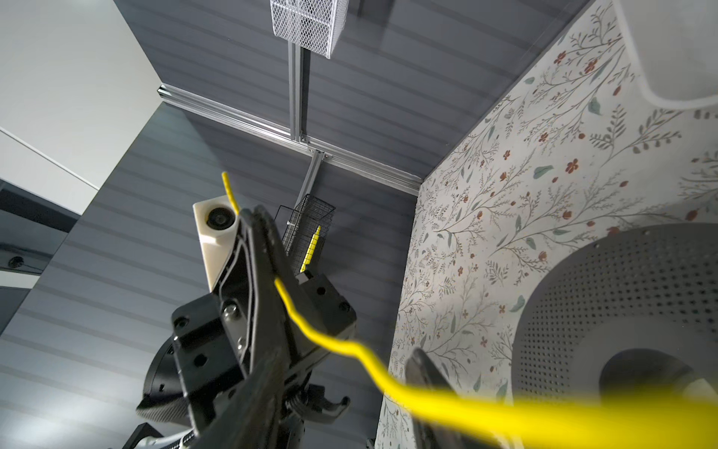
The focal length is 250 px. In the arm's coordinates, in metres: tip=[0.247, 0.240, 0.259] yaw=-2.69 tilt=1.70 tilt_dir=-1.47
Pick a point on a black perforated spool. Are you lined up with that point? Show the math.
Black perforated spool: at (622, 291)
Going straight down, the gripper lands: right of the picture
Gap right in the picture ≈ 0.065 m, ignoring height (the point only appears left of the landing spot because of the viewpoint)
Gap up in the picture ≈ 0.072 m
Picture right, in the arm's axes = (cos(yaw), sin(yaw)) = (cos(-2.69), sin(-2.69)) = (-0.900, -0.436)
Picture up, in the arm's axes = (-sin(yaw), cos(yaw)) = (0.436, -0.900)
Move = gap right × picture right + gap up × picture up = 0.065 × (-0.900, -0.436) + 0.072 × (0.436, -0.900) = (-0.027, -0.093) m
New position = tip + move = (0.247, 0.240) + (-0.027, -0.093) = (0.220, 0.147) m
Distance to move = √((-0.027)² + (-0.093)²) = 0.097 m
Lined up (within 0.02 m)? 0.097 ≥ 0.02, so no
